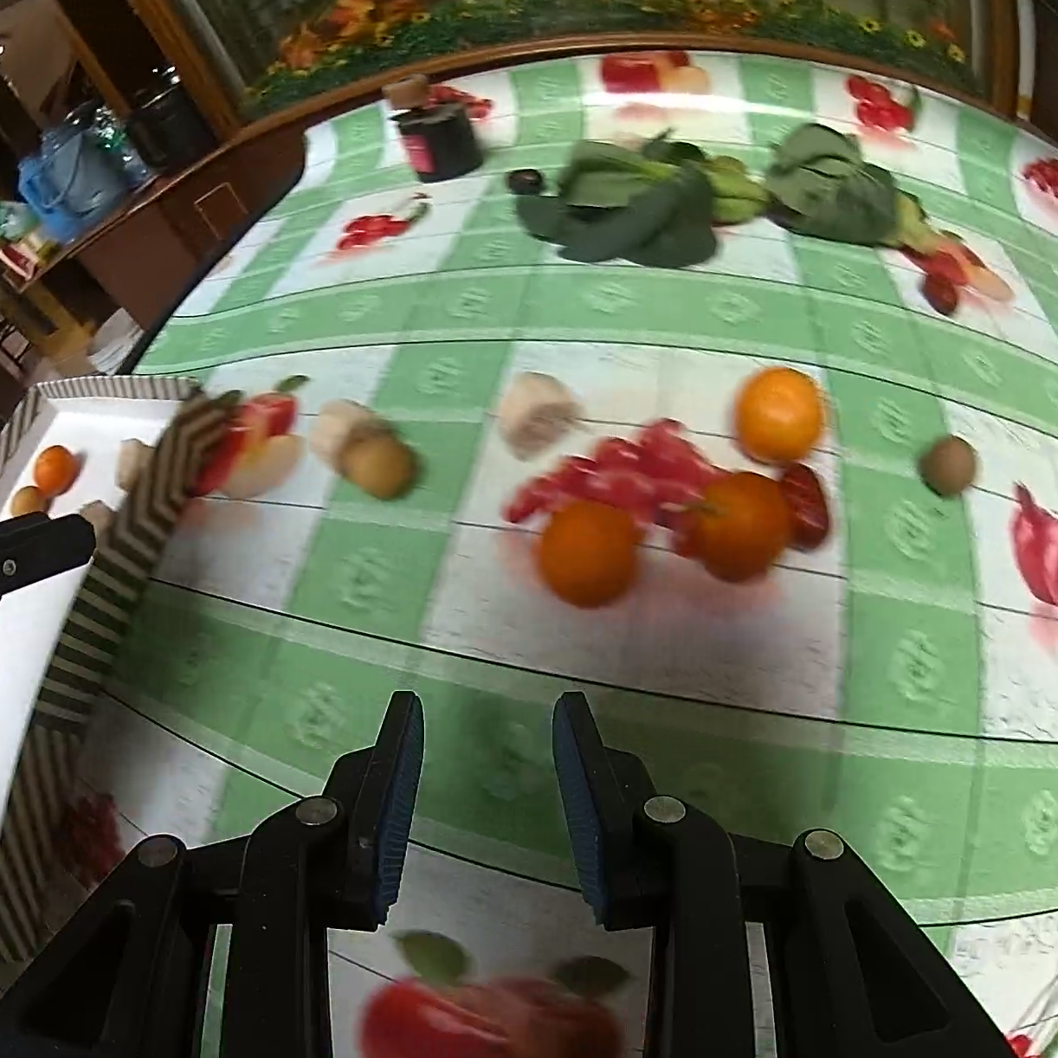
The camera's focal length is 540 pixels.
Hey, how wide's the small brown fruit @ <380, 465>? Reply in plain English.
roughly 27 millimeters

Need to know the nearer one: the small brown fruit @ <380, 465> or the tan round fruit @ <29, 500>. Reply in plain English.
The small brown fruit, by the look of it.

